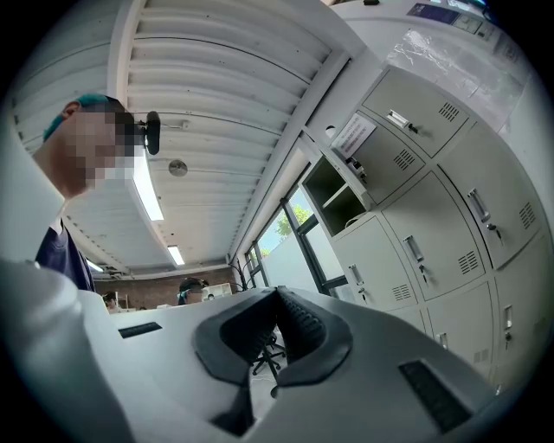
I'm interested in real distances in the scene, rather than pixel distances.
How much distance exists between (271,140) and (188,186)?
1.379m

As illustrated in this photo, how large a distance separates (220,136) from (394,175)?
5.444 feet

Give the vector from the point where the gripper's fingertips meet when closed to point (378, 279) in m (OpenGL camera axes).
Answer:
(0.450, -0.203, -0.356)

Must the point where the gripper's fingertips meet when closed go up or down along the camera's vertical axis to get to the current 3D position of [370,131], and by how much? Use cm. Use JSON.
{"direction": "up", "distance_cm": 46.5}

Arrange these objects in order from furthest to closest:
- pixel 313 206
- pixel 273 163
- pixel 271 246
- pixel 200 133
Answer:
1. pixel 271 246
2. pixel 273 163
3. pixel 200 133
4. pixel 313 206

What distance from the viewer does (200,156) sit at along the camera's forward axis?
54.91 inches

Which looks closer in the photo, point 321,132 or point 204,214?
point 321,132

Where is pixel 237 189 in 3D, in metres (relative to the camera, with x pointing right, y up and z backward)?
(-0.690, 0.562, -2.135)

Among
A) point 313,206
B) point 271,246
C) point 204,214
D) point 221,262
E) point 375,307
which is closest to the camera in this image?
point 375,307

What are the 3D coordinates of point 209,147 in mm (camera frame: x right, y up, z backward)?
(-838, 906, -1352)

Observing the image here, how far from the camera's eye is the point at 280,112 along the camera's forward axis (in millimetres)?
1274

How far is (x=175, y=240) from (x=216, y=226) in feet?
3.729

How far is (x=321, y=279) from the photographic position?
161.6 centimetres

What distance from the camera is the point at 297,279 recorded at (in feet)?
6.872

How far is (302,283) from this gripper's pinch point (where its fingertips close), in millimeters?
2141

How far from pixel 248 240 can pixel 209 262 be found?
6.883 feet

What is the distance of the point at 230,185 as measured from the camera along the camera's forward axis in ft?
6.592

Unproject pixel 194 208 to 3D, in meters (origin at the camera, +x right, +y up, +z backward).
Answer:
(-1.511, 0.250, -2.114)

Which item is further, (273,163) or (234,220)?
(234,220)

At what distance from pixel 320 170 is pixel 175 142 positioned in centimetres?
158.2

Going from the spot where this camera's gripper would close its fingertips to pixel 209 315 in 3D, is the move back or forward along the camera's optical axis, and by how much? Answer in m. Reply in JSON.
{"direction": "back", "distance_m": 0.049}

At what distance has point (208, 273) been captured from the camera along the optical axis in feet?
13.514

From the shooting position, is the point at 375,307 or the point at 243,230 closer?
the point at 375,307

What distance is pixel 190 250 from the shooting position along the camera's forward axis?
3.336 m

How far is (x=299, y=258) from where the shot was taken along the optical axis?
2.045 m

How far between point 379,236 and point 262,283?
3.328 metres

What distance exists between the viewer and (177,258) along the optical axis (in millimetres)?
2660
